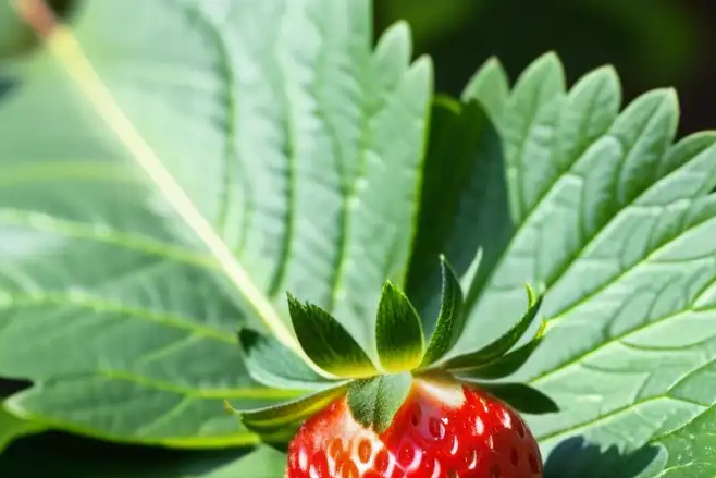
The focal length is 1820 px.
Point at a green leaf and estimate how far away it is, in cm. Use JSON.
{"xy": [600, 444], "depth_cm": 21.9}
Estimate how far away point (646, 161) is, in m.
0.230
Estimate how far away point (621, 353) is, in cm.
22.4
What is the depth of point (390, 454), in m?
0.204
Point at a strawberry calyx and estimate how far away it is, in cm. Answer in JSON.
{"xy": [389, 365], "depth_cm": 20.8}
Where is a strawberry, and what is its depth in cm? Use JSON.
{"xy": [408, 466], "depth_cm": 20.4}
